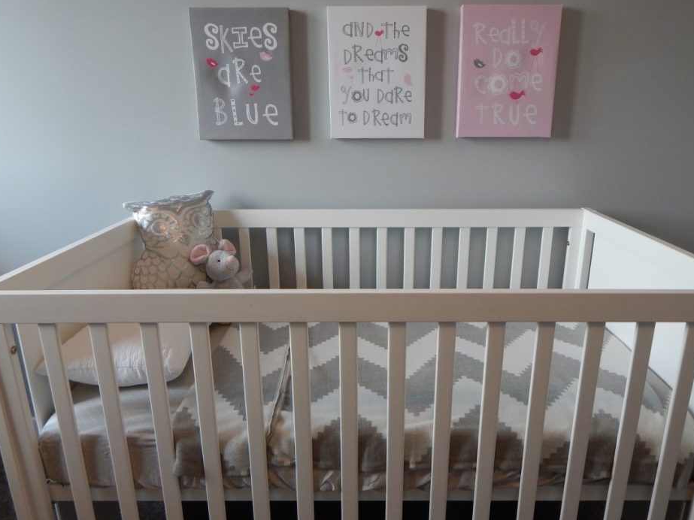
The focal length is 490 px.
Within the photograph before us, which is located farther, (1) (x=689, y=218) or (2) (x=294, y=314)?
(1) (x=689, y=218)

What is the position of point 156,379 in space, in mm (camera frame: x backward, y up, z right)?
(-916, -221, -349)

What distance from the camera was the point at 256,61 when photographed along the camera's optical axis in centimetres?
155

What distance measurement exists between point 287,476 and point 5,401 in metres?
0.56

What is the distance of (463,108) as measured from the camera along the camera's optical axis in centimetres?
157

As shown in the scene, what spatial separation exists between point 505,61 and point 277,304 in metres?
1.15

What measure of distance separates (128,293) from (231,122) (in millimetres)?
894

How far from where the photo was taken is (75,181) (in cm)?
170

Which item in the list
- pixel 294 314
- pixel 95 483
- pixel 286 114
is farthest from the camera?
pixel 286 114

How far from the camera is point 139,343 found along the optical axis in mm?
1149

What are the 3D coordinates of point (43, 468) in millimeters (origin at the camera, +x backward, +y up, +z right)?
(-1031, -429, -623)

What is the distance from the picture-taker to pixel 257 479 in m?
0.95

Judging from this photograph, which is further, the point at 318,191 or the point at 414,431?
the point at 318,191

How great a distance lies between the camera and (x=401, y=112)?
5.18ft

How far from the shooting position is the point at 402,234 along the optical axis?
5.58ft

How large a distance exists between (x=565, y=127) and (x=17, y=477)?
1.74 m

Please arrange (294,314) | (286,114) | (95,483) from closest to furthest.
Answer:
(294,314), (95,483), (286,114)

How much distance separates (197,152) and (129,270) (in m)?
0.45

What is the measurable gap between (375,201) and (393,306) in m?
0.90

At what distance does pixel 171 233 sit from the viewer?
1.50 m

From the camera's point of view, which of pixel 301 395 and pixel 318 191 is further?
pixel 318 191

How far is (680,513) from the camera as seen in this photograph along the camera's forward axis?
1036 millimetres

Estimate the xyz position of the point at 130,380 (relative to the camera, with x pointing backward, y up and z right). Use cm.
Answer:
(-112, -27, -49)
